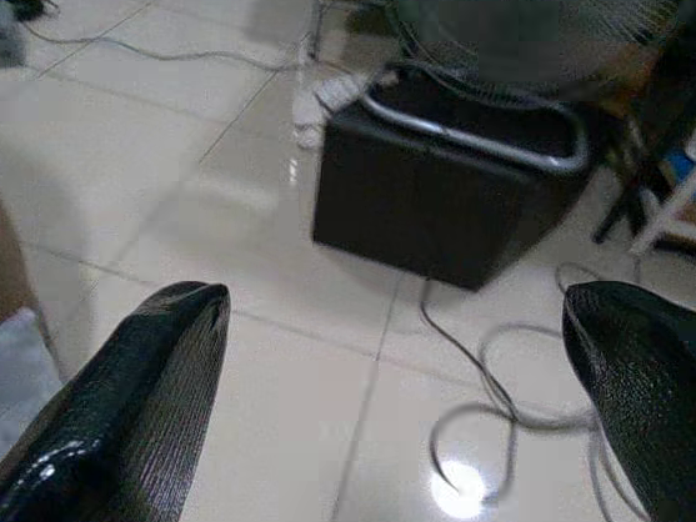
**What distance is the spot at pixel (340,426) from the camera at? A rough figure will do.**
Approximately 81 cm

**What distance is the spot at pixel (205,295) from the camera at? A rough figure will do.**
Approximately 9 cm

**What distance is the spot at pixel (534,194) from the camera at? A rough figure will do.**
Approximately 82 cm

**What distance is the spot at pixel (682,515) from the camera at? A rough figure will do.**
Approximately 7 cm

